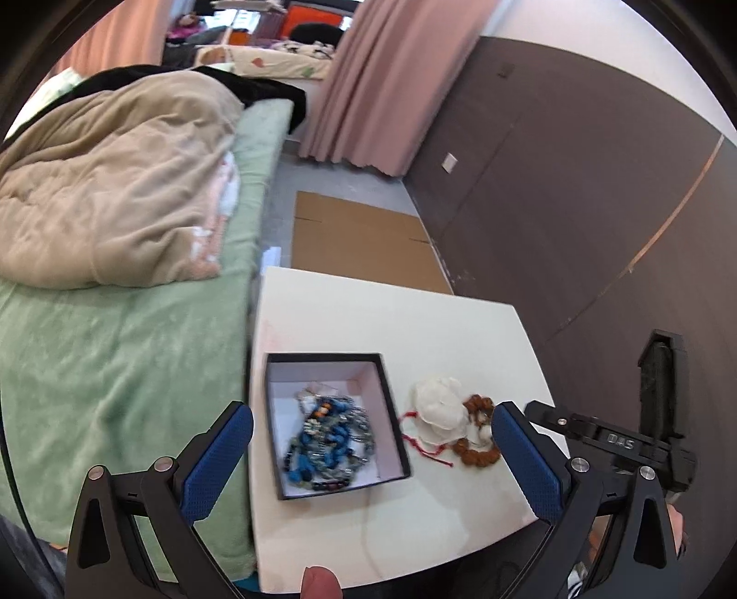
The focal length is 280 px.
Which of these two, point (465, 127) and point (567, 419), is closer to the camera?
point (567, 419)

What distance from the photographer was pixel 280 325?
1.001ft

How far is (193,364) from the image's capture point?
0.799ft

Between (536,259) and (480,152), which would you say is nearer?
(536,259)

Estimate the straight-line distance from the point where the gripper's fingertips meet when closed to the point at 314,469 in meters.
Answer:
0.136

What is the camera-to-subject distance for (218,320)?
0.932 ft

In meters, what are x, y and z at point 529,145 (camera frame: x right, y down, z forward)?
(0.597, -0.657, 0.795)

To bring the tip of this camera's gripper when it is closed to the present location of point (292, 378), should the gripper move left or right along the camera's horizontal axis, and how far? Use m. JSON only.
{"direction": "left", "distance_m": 0.075}

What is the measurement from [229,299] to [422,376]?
0.250 m

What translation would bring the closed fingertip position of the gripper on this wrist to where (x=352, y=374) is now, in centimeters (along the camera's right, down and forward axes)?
(-1.9, 1.9, 15.0)

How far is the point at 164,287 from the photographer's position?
0.270m

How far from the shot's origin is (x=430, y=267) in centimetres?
126.8

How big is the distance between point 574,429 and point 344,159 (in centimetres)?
191.6

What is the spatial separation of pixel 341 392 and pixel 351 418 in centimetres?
3.9

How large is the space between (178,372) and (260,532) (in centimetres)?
16.9

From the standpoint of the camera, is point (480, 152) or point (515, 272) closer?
point (515, 272)

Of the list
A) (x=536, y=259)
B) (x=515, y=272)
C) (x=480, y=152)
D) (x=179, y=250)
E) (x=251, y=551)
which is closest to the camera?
(x=251, y=551)

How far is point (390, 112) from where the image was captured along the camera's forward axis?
129.4 cm

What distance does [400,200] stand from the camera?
158.1cm

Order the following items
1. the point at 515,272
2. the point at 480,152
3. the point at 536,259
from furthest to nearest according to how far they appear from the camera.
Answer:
the point at 480,152, the point at 515,272, the point at 536,259

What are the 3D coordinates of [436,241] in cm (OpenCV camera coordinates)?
(33.0, -39.3, 135.5)

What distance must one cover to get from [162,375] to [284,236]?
93.0 cm

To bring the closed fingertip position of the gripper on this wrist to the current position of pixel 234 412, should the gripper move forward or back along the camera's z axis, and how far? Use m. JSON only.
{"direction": "back", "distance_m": 0.039}

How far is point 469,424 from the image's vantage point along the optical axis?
31.7 cm

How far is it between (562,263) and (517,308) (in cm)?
22.8

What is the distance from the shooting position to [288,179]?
1.312 m

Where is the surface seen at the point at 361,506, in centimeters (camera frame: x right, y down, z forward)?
(-0.9, 17.1, 22.1)
